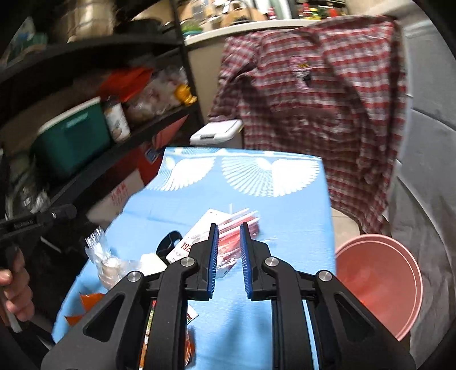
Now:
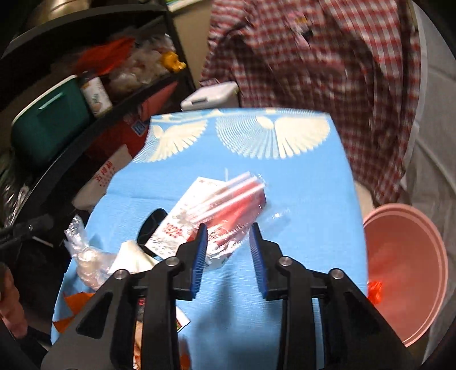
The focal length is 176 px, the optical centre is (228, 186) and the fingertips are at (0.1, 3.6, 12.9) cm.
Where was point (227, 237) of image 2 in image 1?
[229, 254]
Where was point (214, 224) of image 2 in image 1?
[220, 244]
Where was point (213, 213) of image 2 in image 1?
[220, 237]
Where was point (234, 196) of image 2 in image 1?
[236, 225]
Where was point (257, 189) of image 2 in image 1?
[254, 221]
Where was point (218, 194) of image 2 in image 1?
[224, 223]
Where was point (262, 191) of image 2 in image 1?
[257, 223]
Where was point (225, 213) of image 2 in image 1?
[228, 237]
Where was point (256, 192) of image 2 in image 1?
[253, 223]
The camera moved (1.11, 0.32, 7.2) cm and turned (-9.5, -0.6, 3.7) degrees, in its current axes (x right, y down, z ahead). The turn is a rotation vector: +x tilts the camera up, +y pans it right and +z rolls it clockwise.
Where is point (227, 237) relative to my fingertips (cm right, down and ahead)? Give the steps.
Match in image 1: (229, 254)
Lens distortion: too large to triangulate
Depth ~ 17.3 cm
Right of the camera ~ -0.1 cm
Down from the camera ~ 5.2 cm
From the fingertips = (right, down, depth) - fingertips = (-0.1, 5.2, 17.3) - (0.1, 3.6, 12.9) = (-0.2, 1.6, 4.4) cm
Between the fingers? no
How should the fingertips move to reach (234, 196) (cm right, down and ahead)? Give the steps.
Match in image 1: (236, 225)
Lens distortion: small
With the camera's turn undone = (236, 225) rotated by (9.5, 0.6, -3.7) degrees = (239, 195)
Parallax in x = 239 - 234 = 5 px, too small to triangulate
Depth ~ 19.9 cm
Right of the camera = (x - centre x) * depth / focal length = (234 - 228) * 19.9 / 176 = 0.7 cm
Down from the camera = (y - centre y) * depth / focal length = (196 - 186) * 19.9 / 176 = 1.1 cm
From the fingertips = (right, down, depth) - fingertips = (0.7, 1.1, 19.9) - (0.1, 3.6, 12.9) = (0.6, -2.5, 7.0) cm
Between the fingers? no
